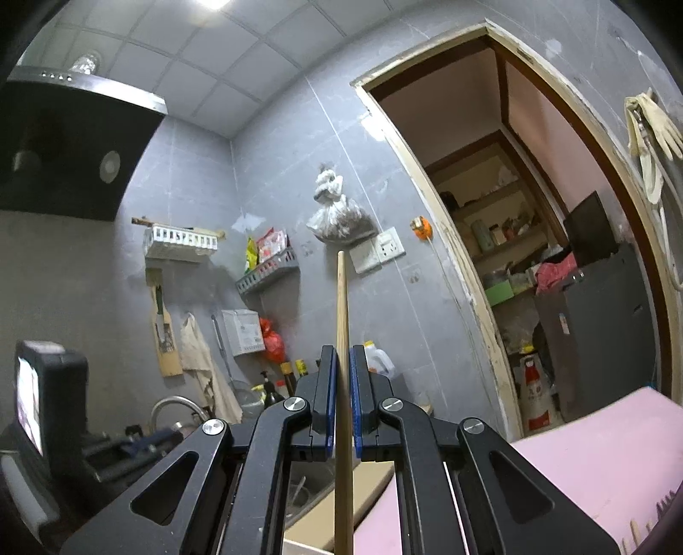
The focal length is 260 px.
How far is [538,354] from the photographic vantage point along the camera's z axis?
1293mm

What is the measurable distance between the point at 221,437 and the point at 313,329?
0.87 m

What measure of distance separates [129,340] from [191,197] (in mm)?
656

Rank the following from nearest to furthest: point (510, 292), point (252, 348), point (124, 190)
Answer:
1. point (124, 190)
2. point (252, 348)
3. point (510, 292)

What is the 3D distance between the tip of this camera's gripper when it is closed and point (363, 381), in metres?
0.03

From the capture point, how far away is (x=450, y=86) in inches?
54.22

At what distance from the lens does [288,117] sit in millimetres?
1059

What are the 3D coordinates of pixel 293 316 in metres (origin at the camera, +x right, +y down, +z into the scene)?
(-0.171, 0.118, 0.977)

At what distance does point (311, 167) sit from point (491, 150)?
5.365 feet

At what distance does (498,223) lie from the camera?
171.5cm

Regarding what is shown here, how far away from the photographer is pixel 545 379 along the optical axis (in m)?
1.17

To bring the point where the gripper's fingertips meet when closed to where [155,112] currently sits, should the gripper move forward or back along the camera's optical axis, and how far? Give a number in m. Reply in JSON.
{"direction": "forward", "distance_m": 0.245}

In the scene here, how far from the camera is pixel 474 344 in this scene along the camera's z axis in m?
0.65

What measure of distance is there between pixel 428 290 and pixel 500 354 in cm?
28.8

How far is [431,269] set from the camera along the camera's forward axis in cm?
72.5

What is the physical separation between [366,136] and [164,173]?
83.6cm

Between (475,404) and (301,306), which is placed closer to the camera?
(475,404)

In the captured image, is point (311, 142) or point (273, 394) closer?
point (273, 394)

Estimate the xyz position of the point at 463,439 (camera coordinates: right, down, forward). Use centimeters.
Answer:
(3.7, 4.5, 6.1)

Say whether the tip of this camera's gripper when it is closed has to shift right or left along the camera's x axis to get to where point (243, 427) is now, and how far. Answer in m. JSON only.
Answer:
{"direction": "left", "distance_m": 0.032}

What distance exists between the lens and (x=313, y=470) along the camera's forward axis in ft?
1.91

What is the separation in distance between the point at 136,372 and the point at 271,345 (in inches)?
19.36

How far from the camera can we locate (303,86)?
40.57 inches

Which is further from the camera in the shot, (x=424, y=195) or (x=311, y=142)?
(x=311, y=142)

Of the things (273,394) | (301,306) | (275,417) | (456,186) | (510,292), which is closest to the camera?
(275,417)

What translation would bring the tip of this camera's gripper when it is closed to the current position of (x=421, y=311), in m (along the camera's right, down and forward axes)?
(0.237, 0.040, 0.605)

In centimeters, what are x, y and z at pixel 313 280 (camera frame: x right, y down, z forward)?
(-9.1, -1.4, 93.2)
